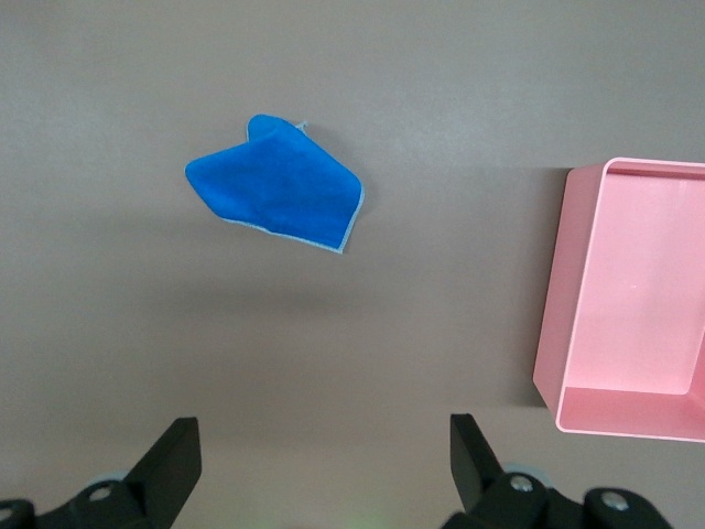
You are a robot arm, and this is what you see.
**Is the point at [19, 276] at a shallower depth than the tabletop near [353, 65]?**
no

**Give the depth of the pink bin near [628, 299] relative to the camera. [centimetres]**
I'd estimate 56.5 centimetres.

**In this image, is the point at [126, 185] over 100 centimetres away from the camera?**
no

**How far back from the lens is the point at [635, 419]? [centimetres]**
Somewhere near 53.7 centimetres.

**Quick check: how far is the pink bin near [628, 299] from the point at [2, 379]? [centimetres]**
Looks like 90.4 centimetres.

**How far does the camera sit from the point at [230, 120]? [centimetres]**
Roughly 53.5 centimetres from the viewpoint.

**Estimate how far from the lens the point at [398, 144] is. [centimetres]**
Approximately 53.5 centimetres.

